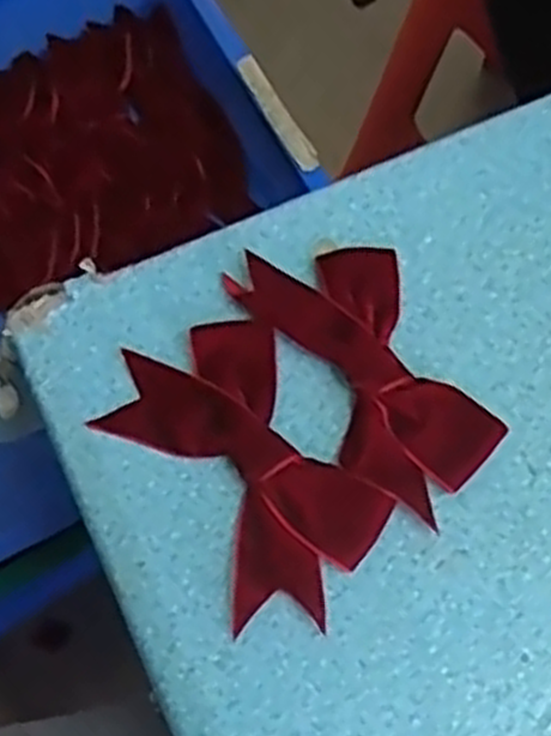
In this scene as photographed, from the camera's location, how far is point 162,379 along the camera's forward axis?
0.43 m

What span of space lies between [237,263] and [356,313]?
0.06m

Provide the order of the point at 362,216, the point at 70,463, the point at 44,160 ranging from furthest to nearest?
the point at 44,160
the point at 362,216
the point at 70,463

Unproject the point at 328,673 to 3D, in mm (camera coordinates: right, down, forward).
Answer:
(22, 128, 384)

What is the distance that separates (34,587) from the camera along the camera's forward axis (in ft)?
3.39

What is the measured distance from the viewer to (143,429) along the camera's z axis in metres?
0.42

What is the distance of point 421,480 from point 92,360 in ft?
0.52

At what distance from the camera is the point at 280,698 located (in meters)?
0.38

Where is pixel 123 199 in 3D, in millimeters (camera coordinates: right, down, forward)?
(-112, -123, 707)

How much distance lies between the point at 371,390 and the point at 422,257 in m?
0.08

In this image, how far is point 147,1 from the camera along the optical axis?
75.6 cm

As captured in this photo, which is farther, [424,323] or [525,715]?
[424,323]

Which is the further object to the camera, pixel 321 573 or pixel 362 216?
pixel 362 216

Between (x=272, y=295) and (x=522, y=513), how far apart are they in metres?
0.15

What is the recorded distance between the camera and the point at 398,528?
0.41 meters

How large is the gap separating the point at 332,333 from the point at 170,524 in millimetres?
113

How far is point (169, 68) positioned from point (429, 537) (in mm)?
466

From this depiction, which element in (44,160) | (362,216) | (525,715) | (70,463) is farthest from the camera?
(44,160)

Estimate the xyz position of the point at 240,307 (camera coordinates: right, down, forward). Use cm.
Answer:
(-1.7, -2.7, 44.2)

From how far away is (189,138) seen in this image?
723 millimetres

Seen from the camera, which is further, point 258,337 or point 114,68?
point 114,68

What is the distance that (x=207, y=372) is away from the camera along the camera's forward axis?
16.82 inches

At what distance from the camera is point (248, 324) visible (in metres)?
0.44
